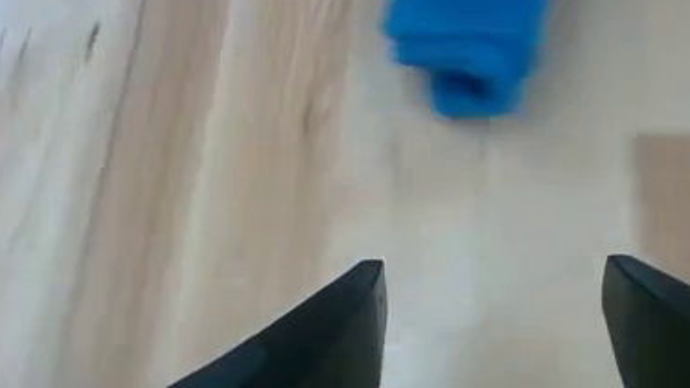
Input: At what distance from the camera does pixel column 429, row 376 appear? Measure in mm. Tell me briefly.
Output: 154 millimeters or so.
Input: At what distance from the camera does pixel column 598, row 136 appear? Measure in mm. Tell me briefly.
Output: 162 millimeters or so.
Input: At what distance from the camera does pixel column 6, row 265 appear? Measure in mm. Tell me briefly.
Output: 201 millimeters or so.
